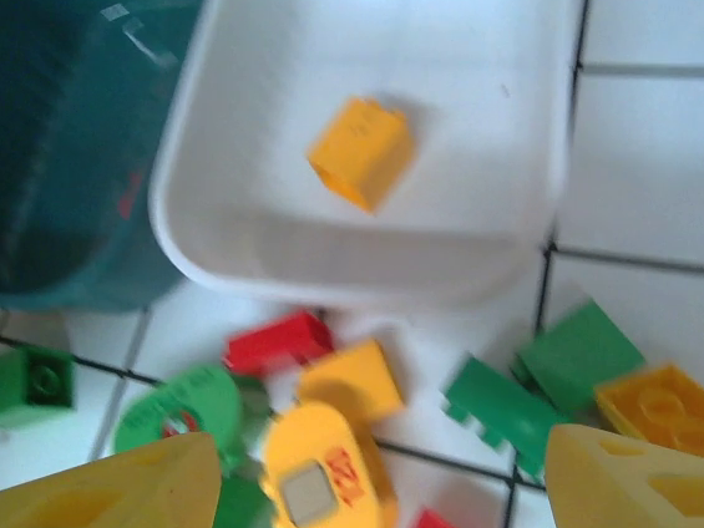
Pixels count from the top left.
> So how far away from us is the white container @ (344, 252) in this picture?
Roughly 24.7 centimetres.
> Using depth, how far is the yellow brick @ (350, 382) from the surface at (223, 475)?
Roughly 6.9 centimetres.
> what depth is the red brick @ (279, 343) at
Roughly 20.9 centimetres.
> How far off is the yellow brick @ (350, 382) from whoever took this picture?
Roughly 20.7 centimetres.
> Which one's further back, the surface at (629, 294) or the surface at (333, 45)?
The surface at (333, 45).
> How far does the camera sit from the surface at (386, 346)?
Roughly 22.6 centimetres.
